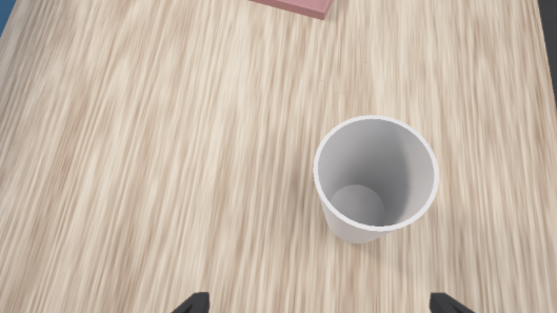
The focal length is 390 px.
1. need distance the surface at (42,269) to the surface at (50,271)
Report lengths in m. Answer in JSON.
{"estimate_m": 0.008}
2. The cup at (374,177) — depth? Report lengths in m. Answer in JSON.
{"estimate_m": 0.352}
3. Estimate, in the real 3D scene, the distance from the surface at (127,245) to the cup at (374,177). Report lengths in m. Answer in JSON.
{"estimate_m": 0.240}
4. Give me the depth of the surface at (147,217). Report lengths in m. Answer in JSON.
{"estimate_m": 0.381}
